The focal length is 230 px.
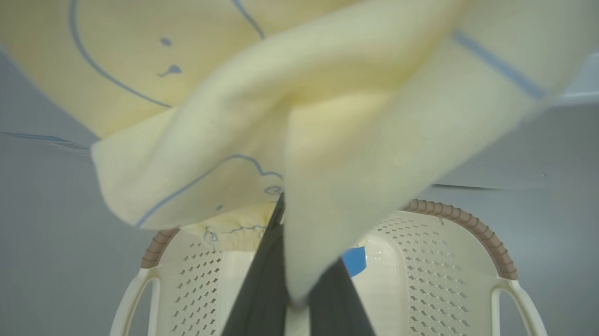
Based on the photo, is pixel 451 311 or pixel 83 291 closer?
pixel 451 311

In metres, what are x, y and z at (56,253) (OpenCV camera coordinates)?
(-0.341, 0.121, 0.306)

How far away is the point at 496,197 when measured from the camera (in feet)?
1.223

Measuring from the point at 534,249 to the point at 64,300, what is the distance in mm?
708

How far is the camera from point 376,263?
286 mm

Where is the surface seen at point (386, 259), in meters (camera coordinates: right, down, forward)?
(0.103, 0.110, 0.281)

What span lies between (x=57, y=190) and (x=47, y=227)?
5.4cm

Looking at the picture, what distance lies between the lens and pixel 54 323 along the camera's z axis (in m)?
0.294

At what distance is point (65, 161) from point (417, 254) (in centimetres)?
47.7

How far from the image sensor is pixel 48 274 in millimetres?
301

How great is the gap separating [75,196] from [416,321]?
46.1 cm

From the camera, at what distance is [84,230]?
0.314 metres

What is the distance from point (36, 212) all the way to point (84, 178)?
8.4 centimetres

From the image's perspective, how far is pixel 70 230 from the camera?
12.28 inches

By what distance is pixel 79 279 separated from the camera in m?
0.305

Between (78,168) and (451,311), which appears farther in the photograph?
(78,168)

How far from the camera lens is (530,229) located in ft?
1.211

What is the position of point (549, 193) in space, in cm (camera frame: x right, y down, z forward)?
(42.8, 4.5, 38.2)

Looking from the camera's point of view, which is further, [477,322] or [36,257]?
[36,257]

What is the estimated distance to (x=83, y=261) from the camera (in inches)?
12.14

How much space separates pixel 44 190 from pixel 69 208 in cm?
4.9
